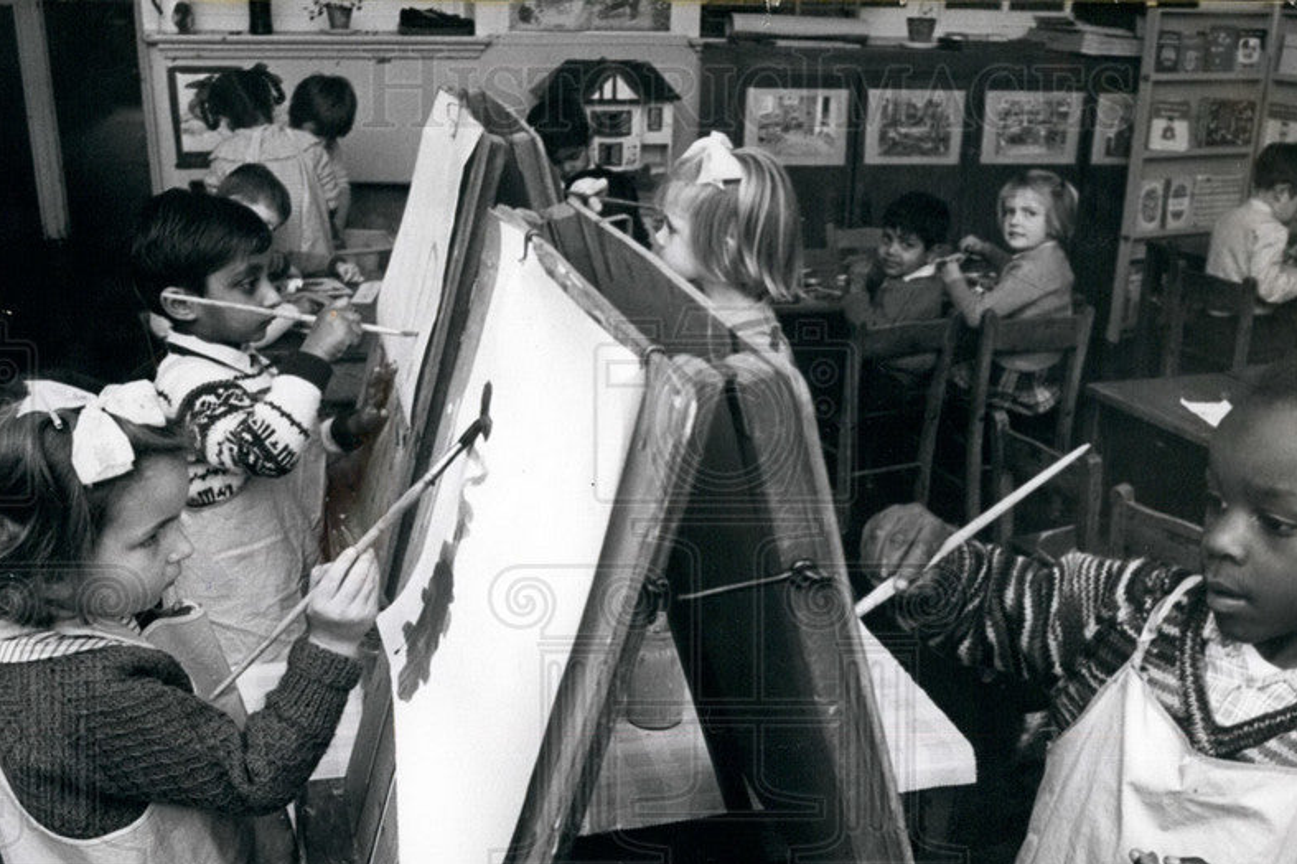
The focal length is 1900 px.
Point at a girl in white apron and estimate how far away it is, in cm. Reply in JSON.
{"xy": [135, 770], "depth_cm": 149.8}
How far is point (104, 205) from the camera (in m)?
1.889
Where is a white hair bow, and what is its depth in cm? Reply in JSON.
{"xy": [98, 422], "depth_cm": 150.8}
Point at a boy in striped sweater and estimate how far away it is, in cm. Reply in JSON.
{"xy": [1220, 769], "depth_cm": 157.5}
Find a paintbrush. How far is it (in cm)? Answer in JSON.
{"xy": [376, 530], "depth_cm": 150.3}
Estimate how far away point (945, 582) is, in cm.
167.4
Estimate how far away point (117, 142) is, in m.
1.860
